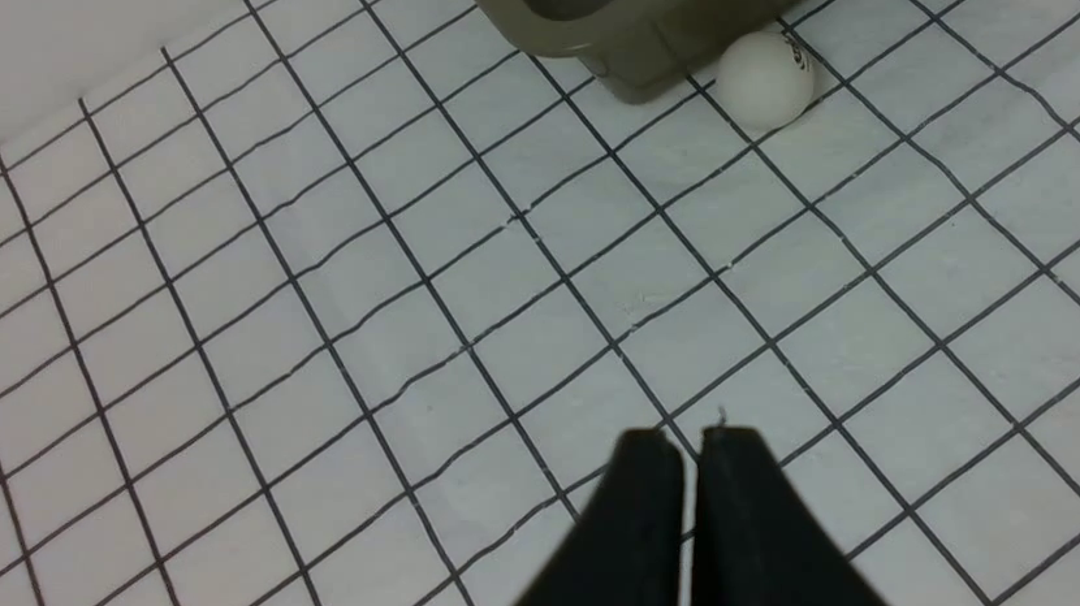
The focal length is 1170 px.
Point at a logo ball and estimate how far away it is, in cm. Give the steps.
Pixel: (764, 79)
Edges: (726, 110), (808, 48)
Apparent size = sqrt((808 - 726)^2 + (110 - 48)^2) = 103 px
True size ≈ 4.1 cm
Depth = focal length * true size / apparent size = 1170 * 4.1 / 103 = 46.6 cm
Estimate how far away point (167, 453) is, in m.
0.476
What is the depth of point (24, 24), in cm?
54.8
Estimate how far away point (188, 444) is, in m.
0.476
